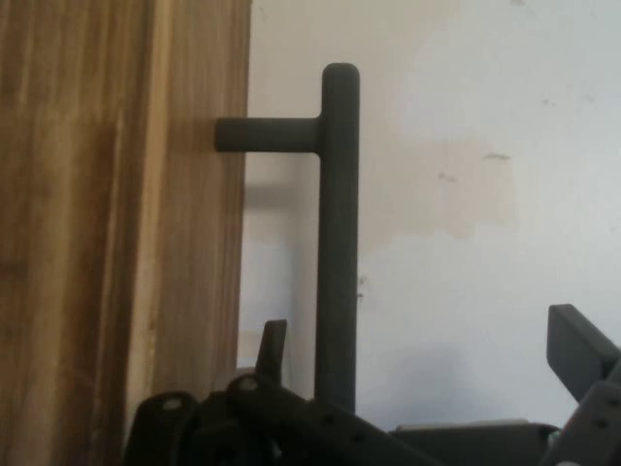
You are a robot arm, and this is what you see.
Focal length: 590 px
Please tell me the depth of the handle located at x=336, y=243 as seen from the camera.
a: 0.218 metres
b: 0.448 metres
a: 0.218 metres
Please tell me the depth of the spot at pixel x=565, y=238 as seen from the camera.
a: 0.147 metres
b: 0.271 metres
b: 0.271 metres
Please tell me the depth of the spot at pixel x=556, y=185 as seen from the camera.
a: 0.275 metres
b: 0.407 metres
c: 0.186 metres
a: 0.275 metres
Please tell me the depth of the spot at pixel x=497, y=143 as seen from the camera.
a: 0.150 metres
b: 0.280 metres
b: 0.280 metres
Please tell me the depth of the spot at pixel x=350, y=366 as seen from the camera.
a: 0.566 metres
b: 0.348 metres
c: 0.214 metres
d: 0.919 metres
c: 0.214 metres
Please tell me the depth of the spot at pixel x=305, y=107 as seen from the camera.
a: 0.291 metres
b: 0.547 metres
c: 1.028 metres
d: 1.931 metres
a: 0.291 metres
